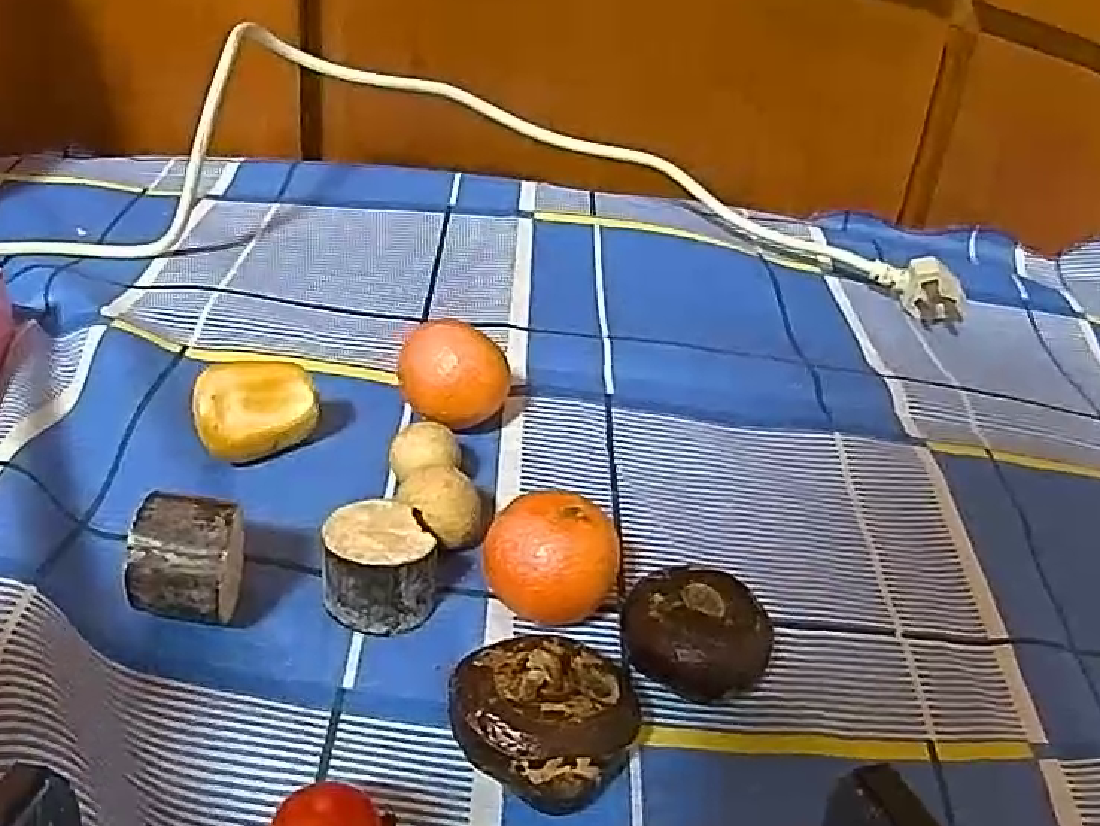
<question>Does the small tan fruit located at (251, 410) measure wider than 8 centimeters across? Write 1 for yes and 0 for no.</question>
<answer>0</answer>
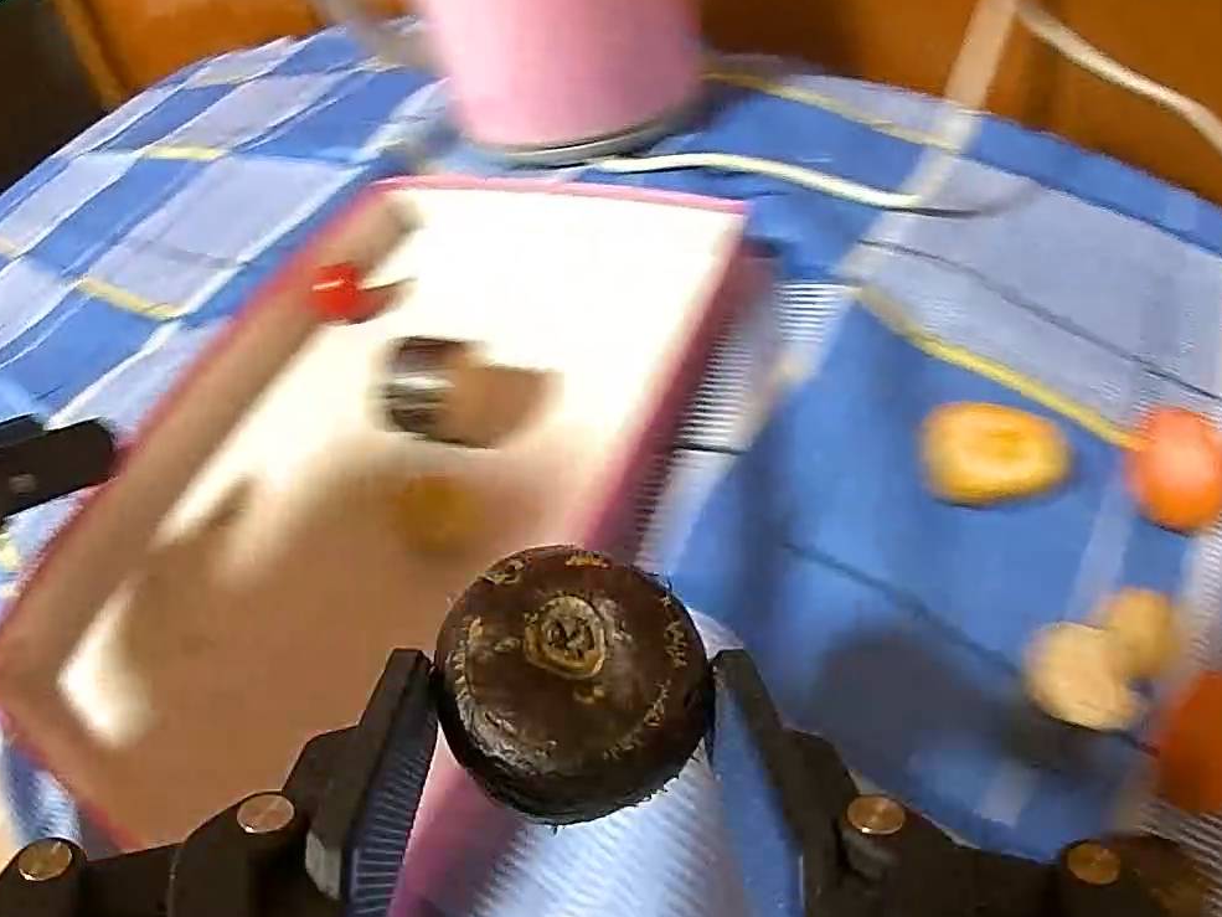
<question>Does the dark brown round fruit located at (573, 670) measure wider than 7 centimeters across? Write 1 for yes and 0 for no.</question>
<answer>0</answer>
